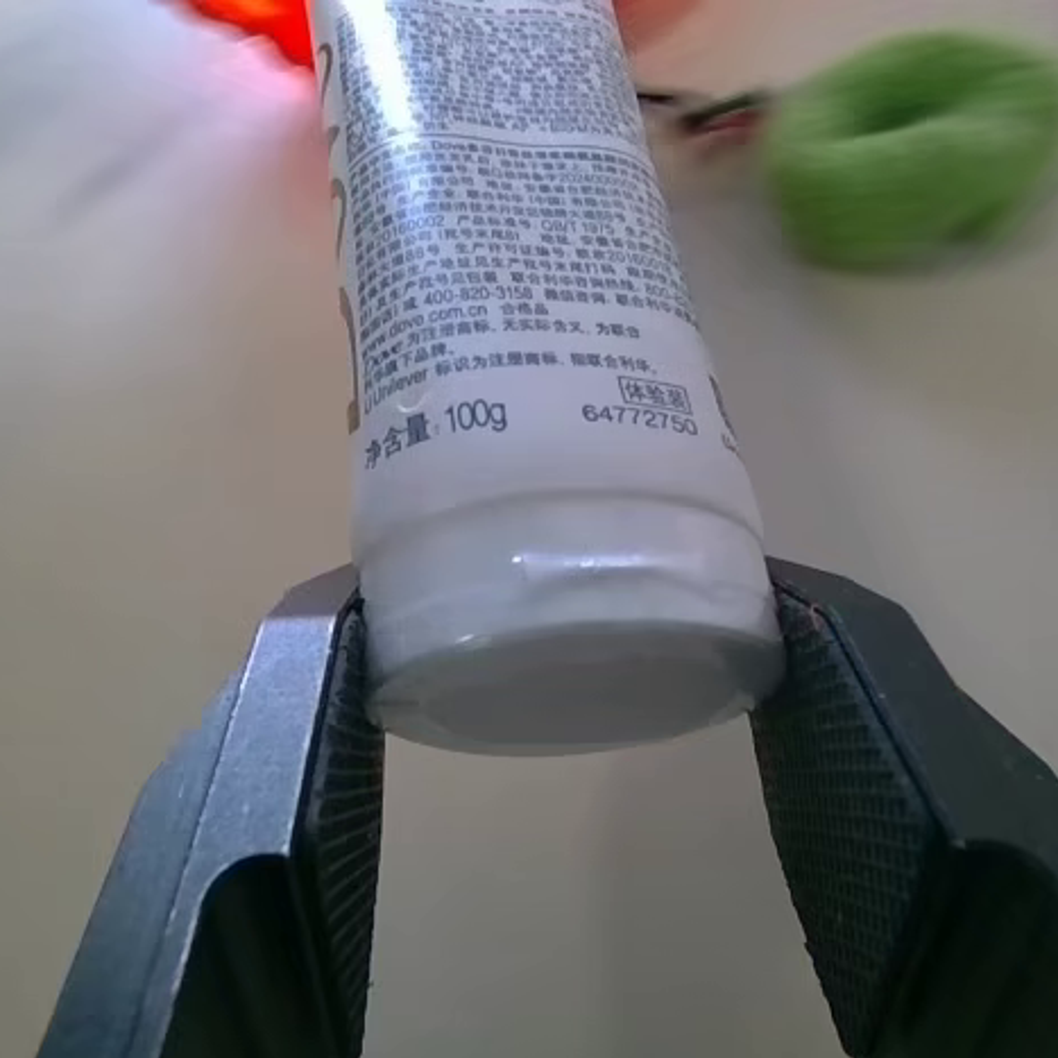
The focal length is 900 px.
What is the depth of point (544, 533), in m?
0.077
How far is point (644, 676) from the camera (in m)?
0.080
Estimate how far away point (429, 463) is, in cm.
8.2
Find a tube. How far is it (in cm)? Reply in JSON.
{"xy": [526, 340], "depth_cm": 8.7}
